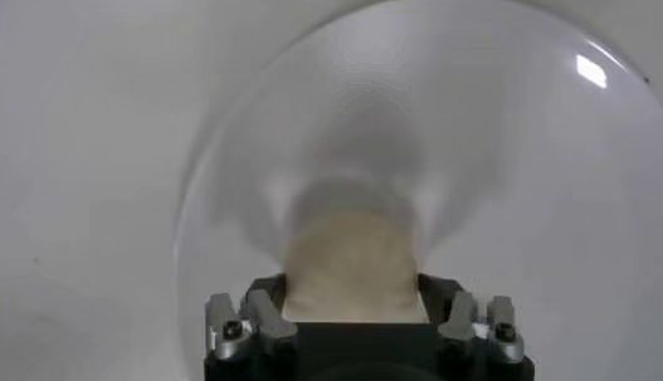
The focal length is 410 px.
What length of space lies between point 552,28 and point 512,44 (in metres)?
0.024

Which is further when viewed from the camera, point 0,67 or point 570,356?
point 570,356

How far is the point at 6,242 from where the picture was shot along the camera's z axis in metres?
0.232

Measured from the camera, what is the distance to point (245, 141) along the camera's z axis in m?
0.236

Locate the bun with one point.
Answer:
(347, 255)

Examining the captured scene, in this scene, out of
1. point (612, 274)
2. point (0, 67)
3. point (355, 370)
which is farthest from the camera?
point (612, 274)

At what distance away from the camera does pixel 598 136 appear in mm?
245

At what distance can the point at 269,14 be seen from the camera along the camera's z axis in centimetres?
23.8

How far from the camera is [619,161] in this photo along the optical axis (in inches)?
9.66

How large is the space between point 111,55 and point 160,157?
63mm

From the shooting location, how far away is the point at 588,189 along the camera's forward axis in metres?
0.254

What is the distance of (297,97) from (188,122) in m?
0.065

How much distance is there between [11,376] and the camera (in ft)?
0.775

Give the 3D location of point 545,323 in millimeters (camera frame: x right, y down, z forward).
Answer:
(137, 85, 262)

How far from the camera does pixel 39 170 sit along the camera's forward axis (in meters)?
0.232

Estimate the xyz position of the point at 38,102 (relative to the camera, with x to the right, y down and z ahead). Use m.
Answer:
(-0.164, -0.049, 0.230)

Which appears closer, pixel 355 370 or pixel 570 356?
pixel 355 370

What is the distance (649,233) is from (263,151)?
9.49 inches
